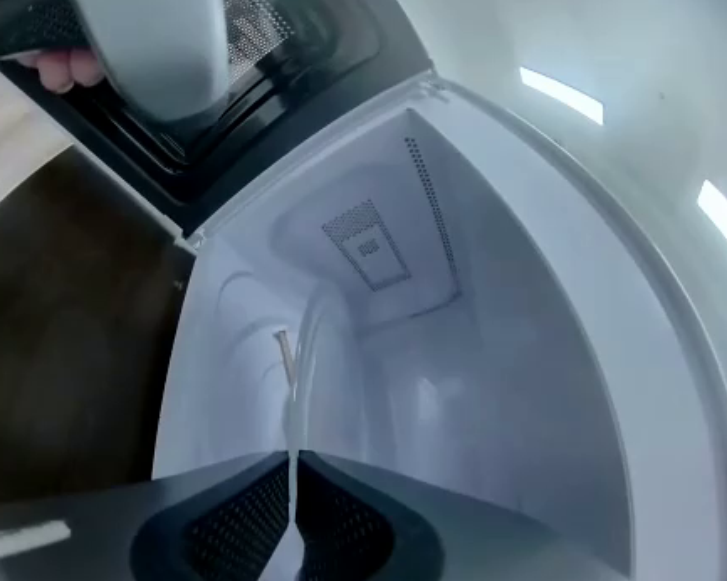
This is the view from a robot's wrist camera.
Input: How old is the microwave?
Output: I can't tell the microwave's age from this photo.
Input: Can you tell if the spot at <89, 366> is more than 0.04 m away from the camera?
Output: yes
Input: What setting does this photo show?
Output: It shows a close view into an open microwave.
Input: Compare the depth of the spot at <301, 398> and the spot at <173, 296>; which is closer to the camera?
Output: the spot at <173, 296>
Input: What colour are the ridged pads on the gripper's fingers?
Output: Black
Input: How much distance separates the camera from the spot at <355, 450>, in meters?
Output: 0.263 m
